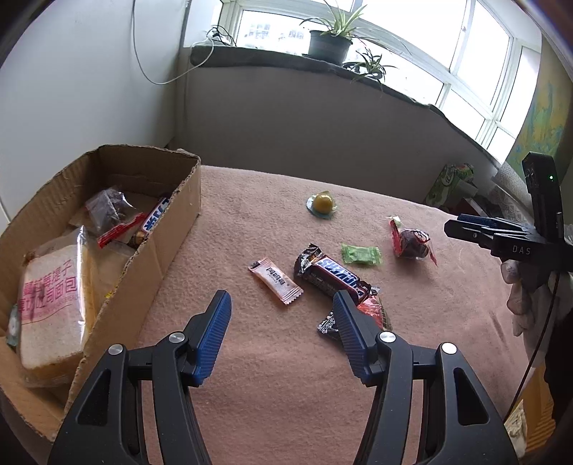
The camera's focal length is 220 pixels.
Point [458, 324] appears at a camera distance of 0.192m.
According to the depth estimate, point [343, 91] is 0.565m from the camera.
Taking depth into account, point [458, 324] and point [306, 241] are 0.222m apart.
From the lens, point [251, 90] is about 0.556m away.
